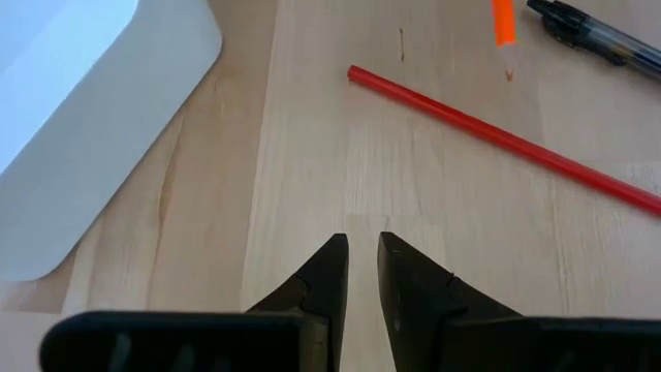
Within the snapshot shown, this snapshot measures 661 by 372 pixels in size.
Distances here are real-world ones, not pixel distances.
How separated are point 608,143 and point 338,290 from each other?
6.22 inches

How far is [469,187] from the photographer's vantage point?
0.512 feet

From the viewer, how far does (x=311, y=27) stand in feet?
0.635

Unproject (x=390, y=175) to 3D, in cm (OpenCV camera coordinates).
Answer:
(2.8, -0.7, 16.3)

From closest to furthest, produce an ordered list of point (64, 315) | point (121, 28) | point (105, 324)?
point (105, 324) < point (121, 28) < point (64, 315)

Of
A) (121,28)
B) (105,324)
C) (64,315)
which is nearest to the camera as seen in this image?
(105,324)

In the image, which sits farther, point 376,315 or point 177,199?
point 177,199

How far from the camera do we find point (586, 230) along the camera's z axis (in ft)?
0.472

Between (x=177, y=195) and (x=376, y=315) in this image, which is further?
(x=177, y=195)

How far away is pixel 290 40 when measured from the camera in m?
0.193

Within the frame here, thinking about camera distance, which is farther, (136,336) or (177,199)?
(177,199)

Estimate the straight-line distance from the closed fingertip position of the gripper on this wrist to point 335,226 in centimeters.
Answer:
5.1

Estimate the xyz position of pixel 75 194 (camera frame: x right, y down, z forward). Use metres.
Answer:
(-0.124, 0.002, 0.160)

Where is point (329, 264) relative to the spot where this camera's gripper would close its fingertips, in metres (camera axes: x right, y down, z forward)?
(-0.011, -0.002, -0.031)

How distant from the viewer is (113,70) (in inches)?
5.64

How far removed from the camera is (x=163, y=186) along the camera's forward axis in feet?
0.588

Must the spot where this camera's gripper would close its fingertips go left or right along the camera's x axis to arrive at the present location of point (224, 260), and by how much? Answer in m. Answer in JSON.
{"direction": "left", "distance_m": 0.063}

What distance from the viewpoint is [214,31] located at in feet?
0.614

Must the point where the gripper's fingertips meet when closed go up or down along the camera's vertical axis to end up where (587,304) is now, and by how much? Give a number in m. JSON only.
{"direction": "down", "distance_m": 0.028}

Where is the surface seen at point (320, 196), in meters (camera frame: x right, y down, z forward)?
(-0.006, 0.003, 0.165)

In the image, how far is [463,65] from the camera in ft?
0.569

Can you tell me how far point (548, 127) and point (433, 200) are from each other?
66 mm

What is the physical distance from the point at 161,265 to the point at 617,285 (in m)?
0.206

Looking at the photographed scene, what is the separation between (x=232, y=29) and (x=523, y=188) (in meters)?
0.183

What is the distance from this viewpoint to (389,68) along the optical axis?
0.179 meters

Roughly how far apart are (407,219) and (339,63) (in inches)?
3.68

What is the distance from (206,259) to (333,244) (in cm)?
9.7
